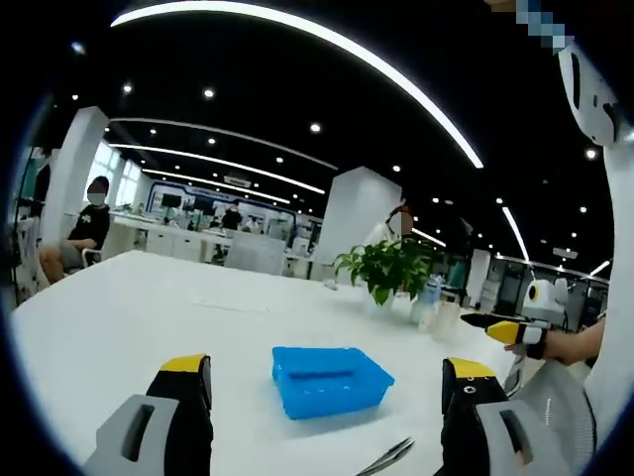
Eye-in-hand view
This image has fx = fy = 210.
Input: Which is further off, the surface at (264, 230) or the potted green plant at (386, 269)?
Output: The surface at (264, 230).
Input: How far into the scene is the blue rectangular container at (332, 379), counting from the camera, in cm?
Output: 32.8 cm.
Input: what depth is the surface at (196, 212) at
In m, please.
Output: 4.399 m.
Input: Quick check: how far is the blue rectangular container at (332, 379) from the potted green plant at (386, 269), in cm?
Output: 47.5 cm.
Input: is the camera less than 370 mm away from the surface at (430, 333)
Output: Nope.
